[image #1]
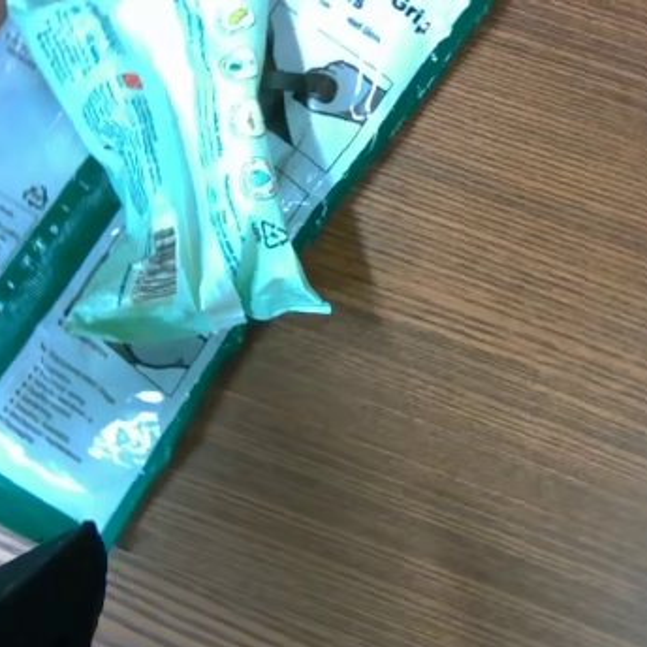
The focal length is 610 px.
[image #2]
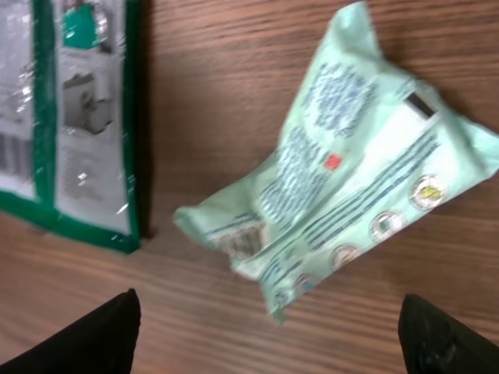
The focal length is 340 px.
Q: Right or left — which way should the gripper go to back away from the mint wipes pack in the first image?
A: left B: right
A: B
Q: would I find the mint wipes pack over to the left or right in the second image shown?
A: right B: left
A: B
